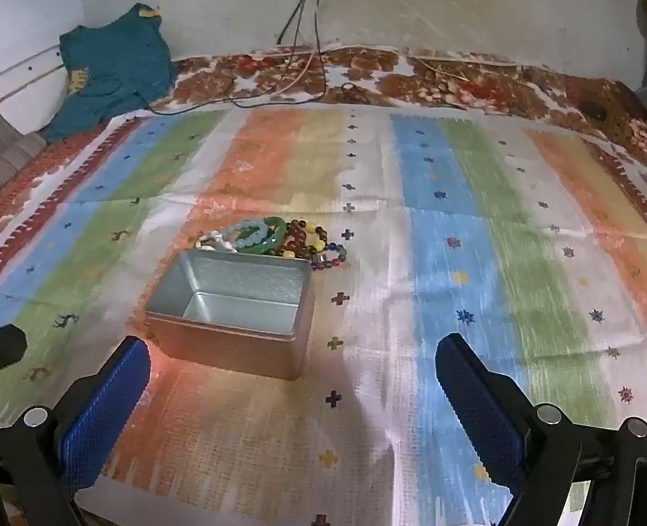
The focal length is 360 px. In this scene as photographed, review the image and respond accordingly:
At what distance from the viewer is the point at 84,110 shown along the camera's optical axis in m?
0.799

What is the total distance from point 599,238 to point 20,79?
154.0cm

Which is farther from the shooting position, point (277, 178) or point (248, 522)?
point (277, 178)

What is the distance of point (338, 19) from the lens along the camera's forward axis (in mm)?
950

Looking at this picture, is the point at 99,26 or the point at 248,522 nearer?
the point at 248,522

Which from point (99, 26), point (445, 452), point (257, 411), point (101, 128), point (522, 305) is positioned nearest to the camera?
point (445, 452)

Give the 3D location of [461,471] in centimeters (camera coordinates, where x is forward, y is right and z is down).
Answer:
(24.3, 11.4, 17.0)

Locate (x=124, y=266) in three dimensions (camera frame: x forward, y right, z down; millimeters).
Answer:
(422, -259, 7)

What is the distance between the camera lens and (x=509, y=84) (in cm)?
85.9

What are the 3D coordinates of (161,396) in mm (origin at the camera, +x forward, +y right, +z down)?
(299, -150, 128)

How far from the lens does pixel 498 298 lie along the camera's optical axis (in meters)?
0.390

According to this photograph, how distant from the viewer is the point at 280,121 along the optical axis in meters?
0.733

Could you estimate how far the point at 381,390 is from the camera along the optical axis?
304mm

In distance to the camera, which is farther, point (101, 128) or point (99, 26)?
point (99, 26)

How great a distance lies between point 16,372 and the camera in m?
0.287

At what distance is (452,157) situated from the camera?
626 mm

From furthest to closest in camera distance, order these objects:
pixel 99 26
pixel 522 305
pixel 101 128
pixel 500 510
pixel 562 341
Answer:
pixel 99 26 > pixel 101 128 > pixel 522 305 > pixel 562 341 > pixel 500 510

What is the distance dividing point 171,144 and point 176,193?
20.8cm

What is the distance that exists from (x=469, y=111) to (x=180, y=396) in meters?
0.868

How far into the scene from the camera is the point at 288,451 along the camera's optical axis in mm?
264

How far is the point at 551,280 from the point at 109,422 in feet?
1.586

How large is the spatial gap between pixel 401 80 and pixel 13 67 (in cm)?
122.3

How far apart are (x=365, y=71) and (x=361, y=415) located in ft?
3.075
